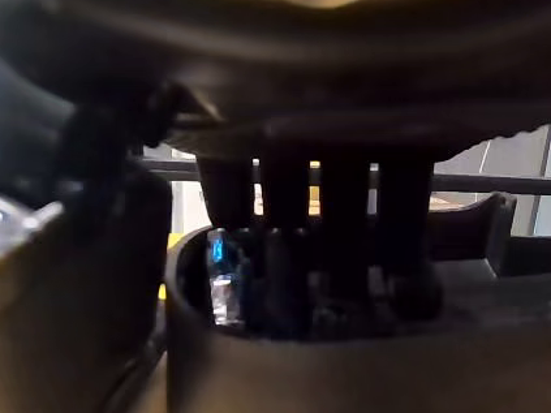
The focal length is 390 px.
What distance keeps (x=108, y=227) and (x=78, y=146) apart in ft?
0.049

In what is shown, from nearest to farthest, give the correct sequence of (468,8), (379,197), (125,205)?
(468,8)
(125,205)
(379,197)

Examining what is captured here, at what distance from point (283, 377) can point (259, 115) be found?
5.0 centimetres

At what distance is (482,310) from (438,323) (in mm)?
102

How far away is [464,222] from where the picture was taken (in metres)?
0.217

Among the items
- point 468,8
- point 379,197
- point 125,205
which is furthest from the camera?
point 379,197

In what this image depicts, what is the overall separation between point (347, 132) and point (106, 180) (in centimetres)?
4.1

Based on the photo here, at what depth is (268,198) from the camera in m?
0.105

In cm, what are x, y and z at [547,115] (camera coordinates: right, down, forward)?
(4.4, -1.5, 6.4)

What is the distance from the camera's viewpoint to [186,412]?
0.089 m

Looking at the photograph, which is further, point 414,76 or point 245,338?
point 245,338

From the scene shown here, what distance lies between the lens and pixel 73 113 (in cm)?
6.7

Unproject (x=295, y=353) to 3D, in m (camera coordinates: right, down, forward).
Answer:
(0.004, 0.030, 0.077)

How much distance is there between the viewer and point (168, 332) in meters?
0.094

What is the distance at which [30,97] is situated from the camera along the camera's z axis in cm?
6.9

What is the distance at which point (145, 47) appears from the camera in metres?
0.056

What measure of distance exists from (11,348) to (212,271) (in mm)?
46

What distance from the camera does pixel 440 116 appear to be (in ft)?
0.201

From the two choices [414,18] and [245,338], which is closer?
[414,18]

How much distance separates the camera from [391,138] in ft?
0.222

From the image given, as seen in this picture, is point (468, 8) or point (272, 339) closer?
point (468, 8)

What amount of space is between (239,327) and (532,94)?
0.070 m

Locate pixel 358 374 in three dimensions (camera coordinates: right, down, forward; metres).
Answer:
(0.017, 0.034, 0.076)
